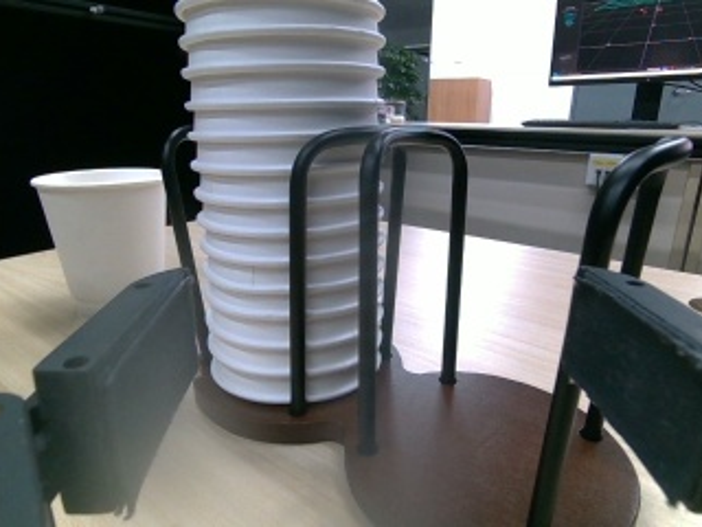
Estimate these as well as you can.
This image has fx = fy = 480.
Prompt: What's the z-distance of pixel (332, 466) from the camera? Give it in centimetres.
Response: 18.9 cm

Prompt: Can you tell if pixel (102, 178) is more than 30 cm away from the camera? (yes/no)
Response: yes

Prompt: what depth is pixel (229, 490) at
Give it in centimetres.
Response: 17.6 cm

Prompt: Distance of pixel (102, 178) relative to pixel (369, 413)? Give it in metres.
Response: 0.298 m

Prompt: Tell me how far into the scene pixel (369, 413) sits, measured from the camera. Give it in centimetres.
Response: 17.7 cm

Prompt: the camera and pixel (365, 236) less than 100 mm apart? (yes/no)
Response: no

